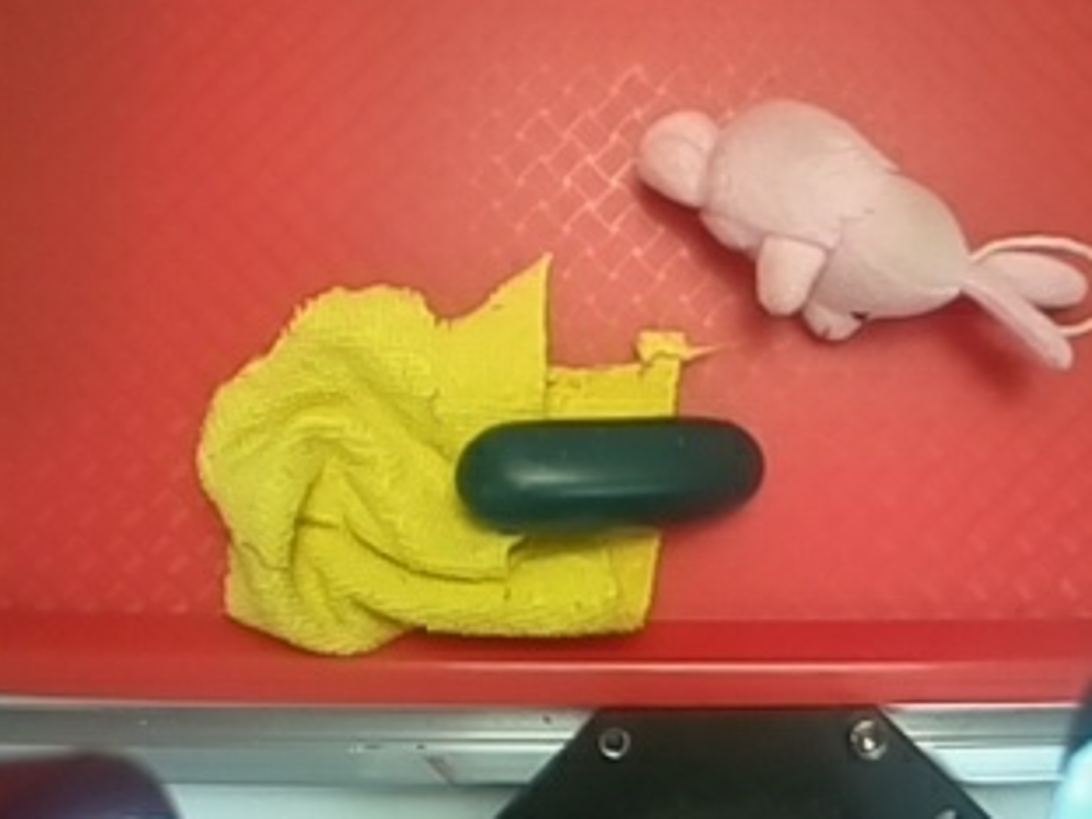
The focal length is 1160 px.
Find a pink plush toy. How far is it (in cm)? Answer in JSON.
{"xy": [852, 222], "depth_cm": 25.7}
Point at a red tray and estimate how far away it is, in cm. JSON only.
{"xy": [642, 663], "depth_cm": 26.7}
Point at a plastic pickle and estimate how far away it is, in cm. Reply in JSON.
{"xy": [607, 474], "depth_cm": 25.1}
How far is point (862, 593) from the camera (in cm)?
28.6
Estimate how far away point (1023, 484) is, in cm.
28.9
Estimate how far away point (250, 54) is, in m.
0.289
